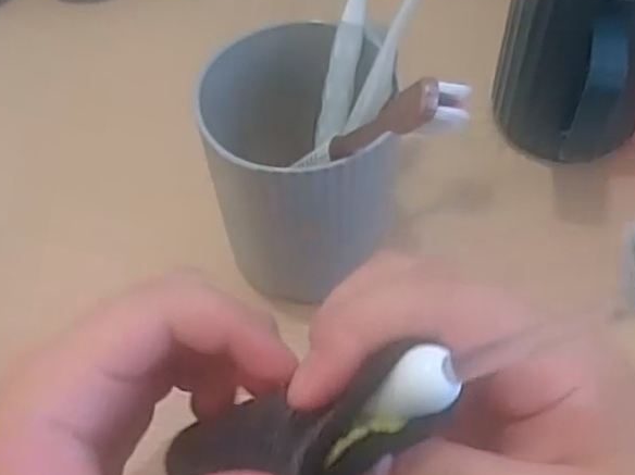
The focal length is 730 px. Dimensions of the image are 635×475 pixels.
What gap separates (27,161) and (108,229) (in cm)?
7.2

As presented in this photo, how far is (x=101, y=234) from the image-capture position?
0.491 m

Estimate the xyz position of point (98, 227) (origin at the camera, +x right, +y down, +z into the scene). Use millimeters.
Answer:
(-146, -6, 488)

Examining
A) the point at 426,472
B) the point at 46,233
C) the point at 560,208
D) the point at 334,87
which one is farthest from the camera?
the point at 46,233

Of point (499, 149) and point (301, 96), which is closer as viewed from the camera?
point (301, 96)

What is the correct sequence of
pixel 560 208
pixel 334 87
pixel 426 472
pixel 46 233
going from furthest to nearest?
pixel 46 233
pixel 560 208
pixel 334 87
pixel 426 472

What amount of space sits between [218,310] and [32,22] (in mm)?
334

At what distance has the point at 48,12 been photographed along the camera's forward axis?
0.462 m

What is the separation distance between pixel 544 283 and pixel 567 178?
6.5 cm

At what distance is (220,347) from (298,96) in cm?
14.0

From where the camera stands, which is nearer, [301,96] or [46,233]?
[301,96]

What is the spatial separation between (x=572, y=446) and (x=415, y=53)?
11.35 inches

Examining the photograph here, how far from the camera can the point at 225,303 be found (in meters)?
0.202

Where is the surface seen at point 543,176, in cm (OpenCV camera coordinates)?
(11.7, -3.2, 38.4)

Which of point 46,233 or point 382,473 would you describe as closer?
point 382,473

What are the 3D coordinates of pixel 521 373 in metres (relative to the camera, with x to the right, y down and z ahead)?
(0.052, 0.034, 0.186)

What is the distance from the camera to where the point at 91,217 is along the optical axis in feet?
1.586

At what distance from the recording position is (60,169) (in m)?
0.463

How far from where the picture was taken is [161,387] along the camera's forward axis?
0.864ft

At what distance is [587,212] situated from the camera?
1.214ft

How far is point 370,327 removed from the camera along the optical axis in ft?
0.581

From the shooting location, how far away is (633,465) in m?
0.180
